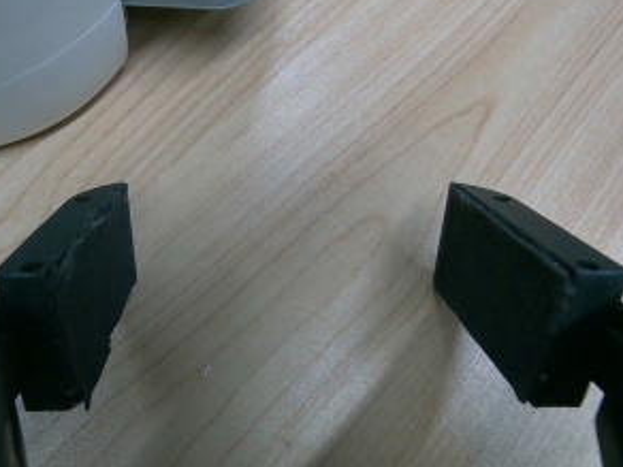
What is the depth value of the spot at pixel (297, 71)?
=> 13.2 centimeters
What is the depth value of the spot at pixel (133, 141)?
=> 11.6 centimeters
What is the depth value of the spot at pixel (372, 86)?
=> 13.3 centimeters
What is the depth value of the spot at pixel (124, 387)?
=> 9.2 centimeters
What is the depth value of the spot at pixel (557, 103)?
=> 13.8 centimeters
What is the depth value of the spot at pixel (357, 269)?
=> 10.9 centimeters
